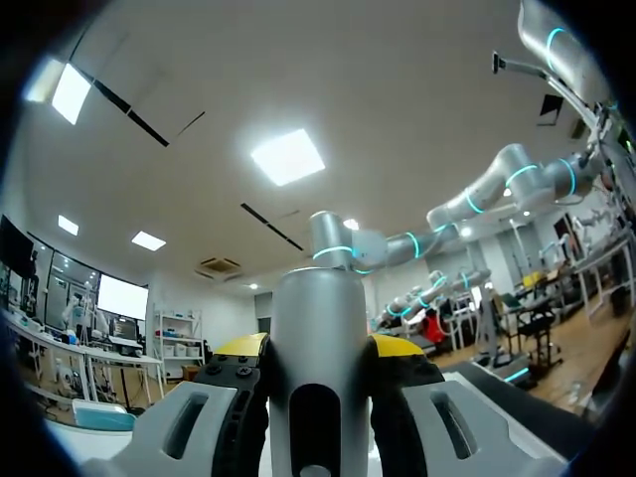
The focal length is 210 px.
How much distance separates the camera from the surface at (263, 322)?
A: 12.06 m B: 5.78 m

B: 5.78 m

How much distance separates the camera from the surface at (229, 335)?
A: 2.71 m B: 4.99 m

B: 4.99 m

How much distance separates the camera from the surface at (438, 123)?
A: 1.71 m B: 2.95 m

A: 1.71 m

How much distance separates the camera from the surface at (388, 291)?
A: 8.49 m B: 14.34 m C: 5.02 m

C: 5.02 m

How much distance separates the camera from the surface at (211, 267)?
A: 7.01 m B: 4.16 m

B: 4.16 m

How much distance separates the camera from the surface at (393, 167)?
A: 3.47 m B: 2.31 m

B: 2.31 m

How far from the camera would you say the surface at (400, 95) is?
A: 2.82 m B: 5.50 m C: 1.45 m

C: 1.45 m

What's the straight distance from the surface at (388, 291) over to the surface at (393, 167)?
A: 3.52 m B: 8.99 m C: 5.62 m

A: 3.52 m

